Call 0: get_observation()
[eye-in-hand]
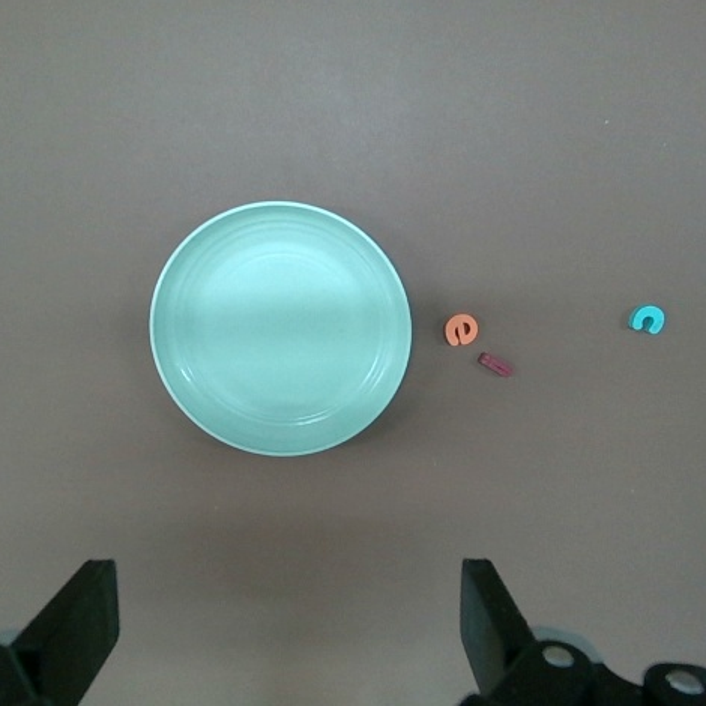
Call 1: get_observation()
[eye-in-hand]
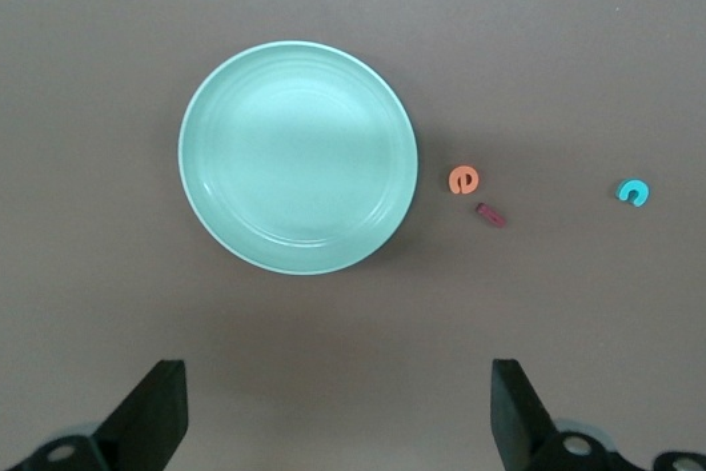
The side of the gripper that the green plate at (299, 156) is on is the left.
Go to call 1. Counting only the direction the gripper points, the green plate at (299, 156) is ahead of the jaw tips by 287 millimeters.
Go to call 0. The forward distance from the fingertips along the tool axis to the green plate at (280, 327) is 302 millimeters.
